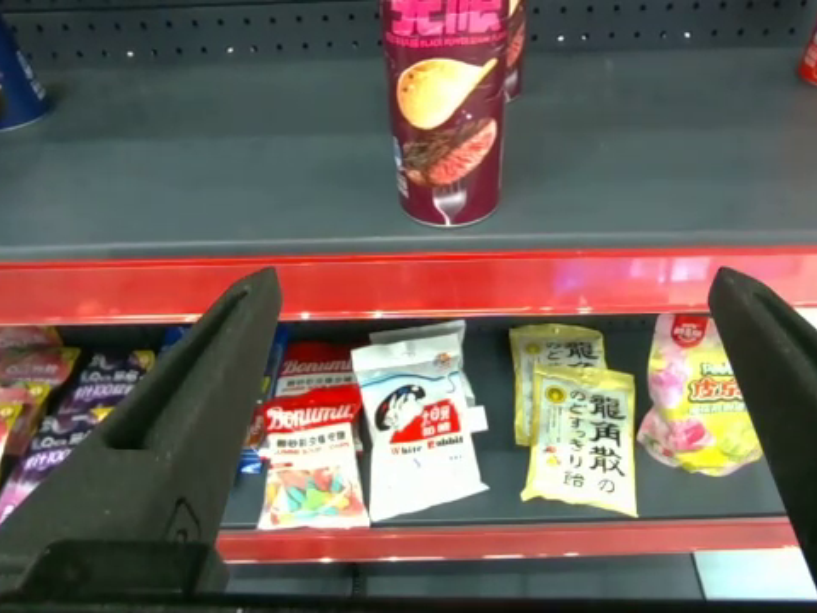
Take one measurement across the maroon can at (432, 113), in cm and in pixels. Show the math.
Actual span ≈ 5.9 cm
Endpoints: (392, 113), (502, 113)
Span in the image = 502 - 392 = 110 px
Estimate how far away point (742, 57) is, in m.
0.52
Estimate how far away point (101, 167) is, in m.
0.41
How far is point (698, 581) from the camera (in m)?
0.95
